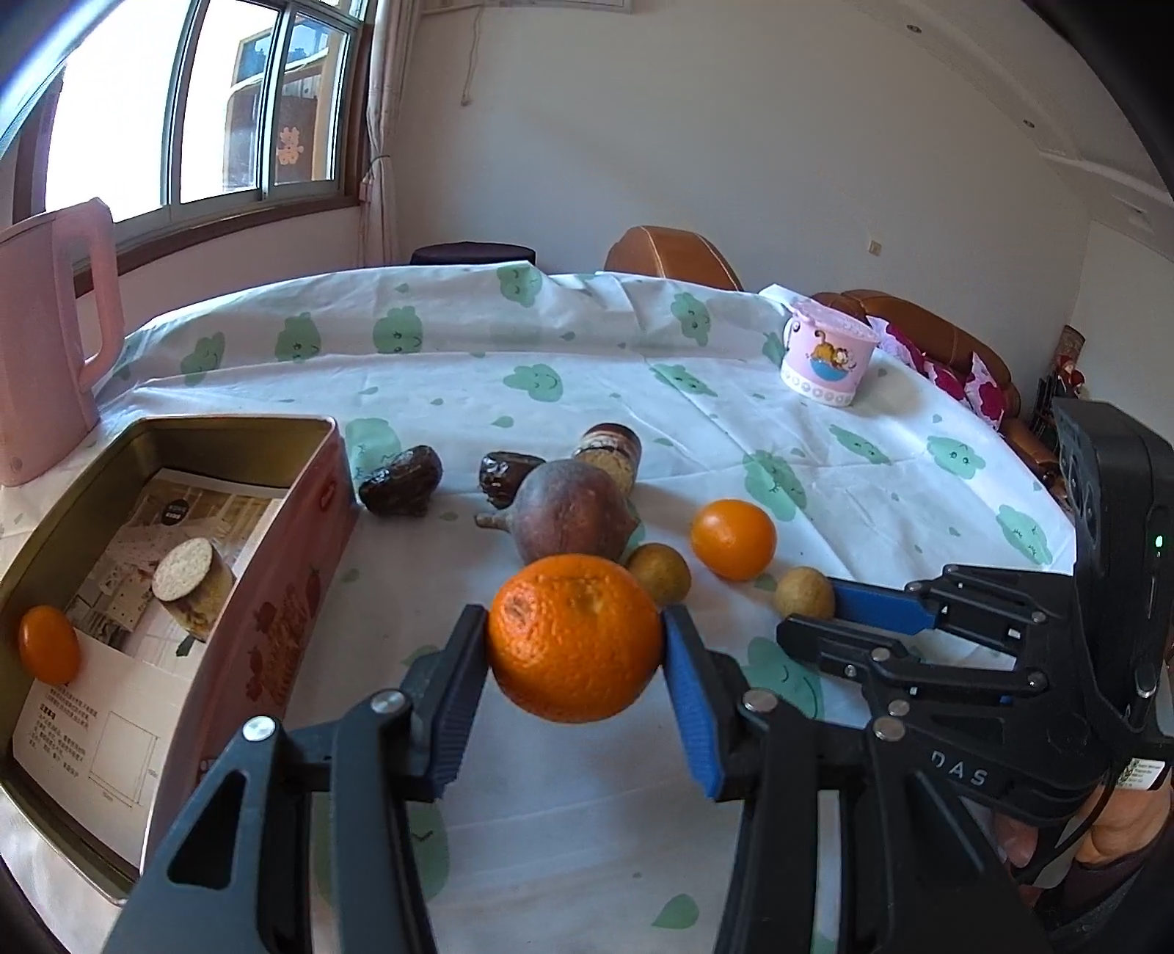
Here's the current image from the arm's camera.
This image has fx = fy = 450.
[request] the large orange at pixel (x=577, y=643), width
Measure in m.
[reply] 0.04 meters
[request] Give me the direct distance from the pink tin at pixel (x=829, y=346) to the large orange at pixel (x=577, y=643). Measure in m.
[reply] 0.40 meters
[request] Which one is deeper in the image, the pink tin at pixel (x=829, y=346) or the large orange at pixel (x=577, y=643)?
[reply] the pink tin
